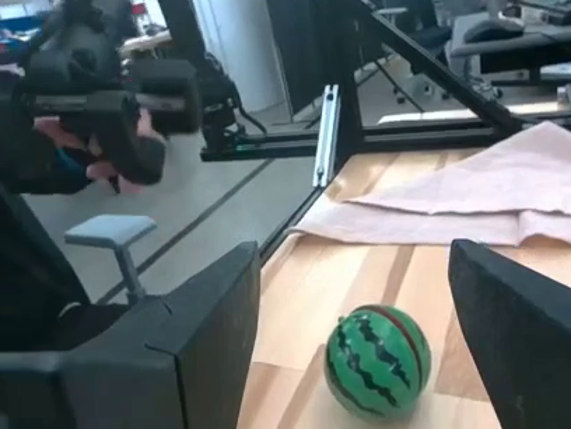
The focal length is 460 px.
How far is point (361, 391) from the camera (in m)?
0.242
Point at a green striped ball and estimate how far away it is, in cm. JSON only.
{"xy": [377, 361], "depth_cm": 24.3}
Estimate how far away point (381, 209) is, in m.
0.486
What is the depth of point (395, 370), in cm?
24.2
